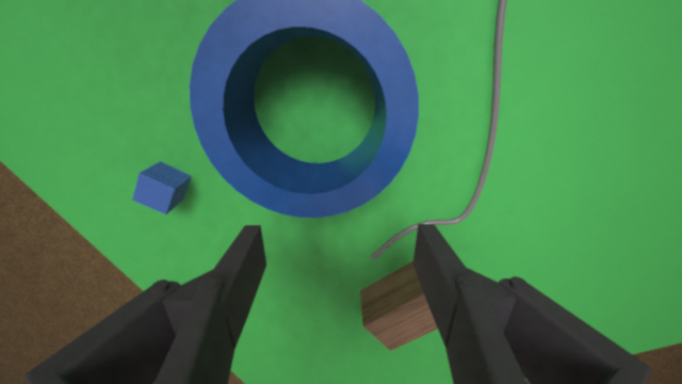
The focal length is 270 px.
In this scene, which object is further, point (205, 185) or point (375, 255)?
point (375, 255)

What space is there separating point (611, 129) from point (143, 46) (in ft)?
0.963

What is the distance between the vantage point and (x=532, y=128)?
0.569ft

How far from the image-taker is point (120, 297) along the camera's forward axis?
1.230 metres

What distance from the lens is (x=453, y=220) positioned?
20.1 centimetres

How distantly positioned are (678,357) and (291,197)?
7.737 feet

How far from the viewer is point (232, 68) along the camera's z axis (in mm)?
117

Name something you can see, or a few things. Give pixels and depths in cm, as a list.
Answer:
- cube [161, 187]: 16.9 cm
- block [396, 308]: 19.7 cm

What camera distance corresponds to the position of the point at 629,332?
25.9cm

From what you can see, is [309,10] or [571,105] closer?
[309,10]

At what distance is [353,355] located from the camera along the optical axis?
0.278m

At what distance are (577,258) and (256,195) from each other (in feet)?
0.845

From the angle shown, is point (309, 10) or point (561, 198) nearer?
point (309, 10)

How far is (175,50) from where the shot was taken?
0.155 metres

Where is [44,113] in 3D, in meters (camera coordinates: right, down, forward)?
(-0.190, -0.050, 0.171)

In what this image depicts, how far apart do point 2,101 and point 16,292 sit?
5.683 ft

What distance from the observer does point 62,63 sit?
0.158 meters

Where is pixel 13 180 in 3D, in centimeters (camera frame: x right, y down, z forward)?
(-119.6, -4.1, 97.4)
